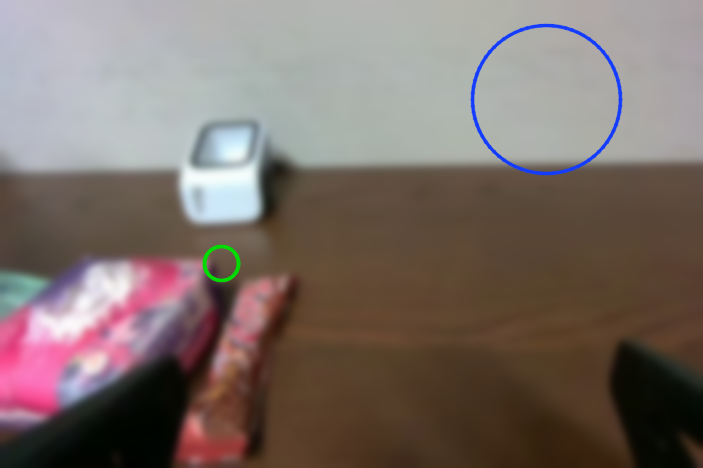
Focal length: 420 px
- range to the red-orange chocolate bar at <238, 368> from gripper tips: 21.0 cm.
